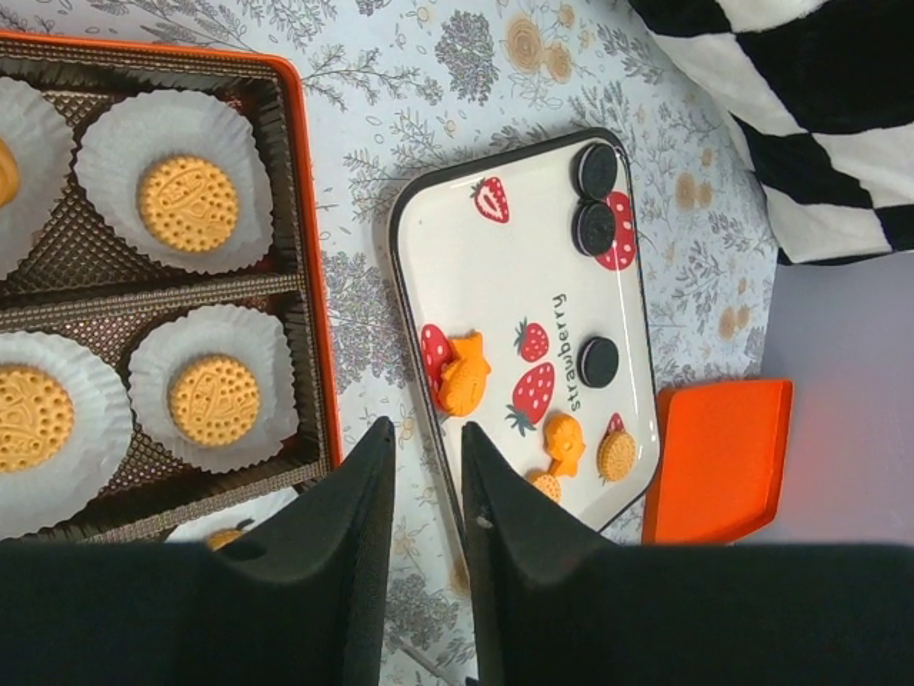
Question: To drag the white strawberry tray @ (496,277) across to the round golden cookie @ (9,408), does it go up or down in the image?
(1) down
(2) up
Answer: (1) down

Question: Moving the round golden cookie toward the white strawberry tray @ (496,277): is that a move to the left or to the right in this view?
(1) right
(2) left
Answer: (1) right

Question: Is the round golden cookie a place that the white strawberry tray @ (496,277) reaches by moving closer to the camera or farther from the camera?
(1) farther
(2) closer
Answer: (2) closer

